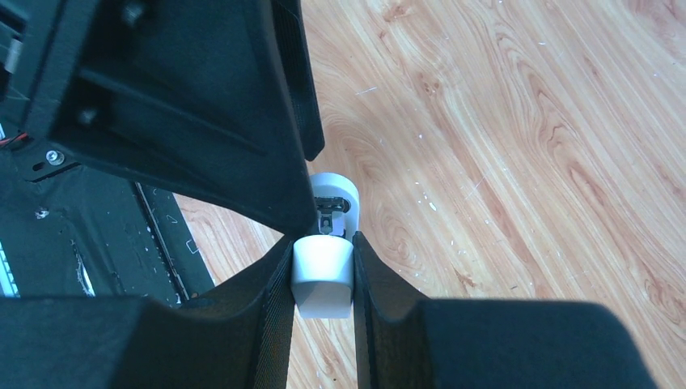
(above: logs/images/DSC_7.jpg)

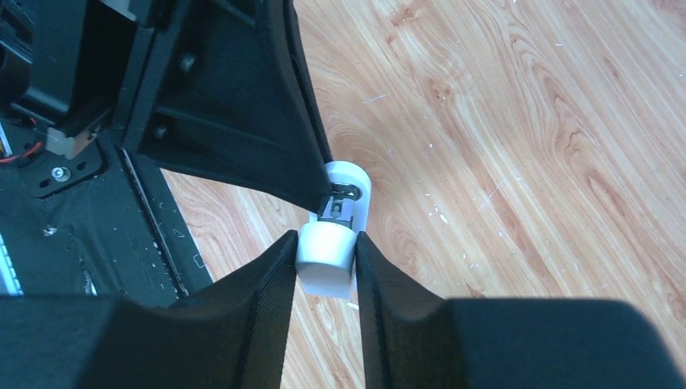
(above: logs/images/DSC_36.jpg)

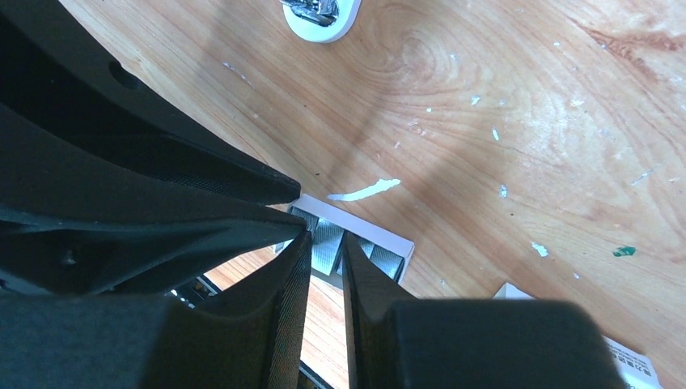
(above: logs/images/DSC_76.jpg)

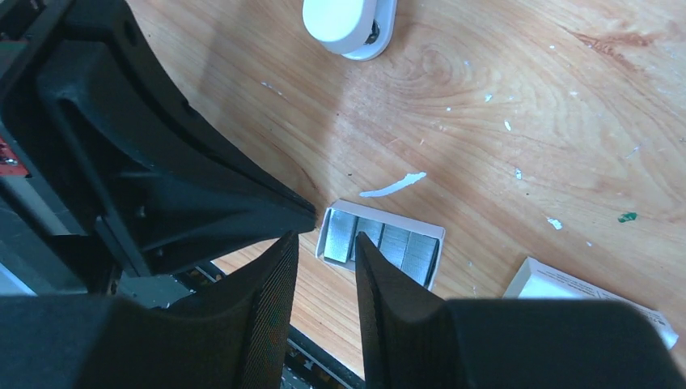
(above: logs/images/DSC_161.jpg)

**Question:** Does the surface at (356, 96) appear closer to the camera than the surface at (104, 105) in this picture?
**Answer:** No

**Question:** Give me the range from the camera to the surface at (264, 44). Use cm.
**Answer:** 17.1 centimetres

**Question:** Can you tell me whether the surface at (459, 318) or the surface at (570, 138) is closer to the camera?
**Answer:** The surface at (459, 318)

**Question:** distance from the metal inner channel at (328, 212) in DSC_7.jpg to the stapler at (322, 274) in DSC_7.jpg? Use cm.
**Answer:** 3.2 centimetres

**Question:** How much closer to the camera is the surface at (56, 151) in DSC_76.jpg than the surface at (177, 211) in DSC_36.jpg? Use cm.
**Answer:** 25.0 centimetres

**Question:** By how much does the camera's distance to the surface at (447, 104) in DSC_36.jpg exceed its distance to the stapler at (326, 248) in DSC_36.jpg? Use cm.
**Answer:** 21.5 centimetres

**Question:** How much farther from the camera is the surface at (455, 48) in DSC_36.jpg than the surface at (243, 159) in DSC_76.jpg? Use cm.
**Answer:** 22.2 centimetres

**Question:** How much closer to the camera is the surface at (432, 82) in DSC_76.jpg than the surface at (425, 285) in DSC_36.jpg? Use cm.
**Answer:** 18.7 centimetres

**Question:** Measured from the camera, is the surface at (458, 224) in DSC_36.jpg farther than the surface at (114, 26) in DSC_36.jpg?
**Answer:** Yes

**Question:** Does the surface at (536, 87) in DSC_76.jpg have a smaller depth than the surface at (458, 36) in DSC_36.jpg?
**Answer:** Yes

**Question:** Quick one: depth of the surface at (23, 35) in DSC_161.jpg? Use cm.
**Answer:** 9.5 centimetres

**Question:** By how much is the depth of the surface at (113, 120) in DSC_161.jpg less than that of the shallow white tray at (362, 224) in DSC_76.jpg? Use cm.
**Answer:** 5.9 centimetres

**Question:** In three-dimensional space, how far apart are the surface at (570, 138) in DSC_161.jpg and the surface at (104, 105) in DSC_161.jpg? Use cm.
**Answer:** 16.0 centimetres

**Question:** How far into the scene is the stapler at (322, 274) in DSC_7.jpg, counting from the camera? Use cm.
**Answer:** 11.0 centimetres

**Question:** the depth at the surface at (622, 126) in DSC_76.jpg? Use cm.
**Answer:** 10.7 centimetres

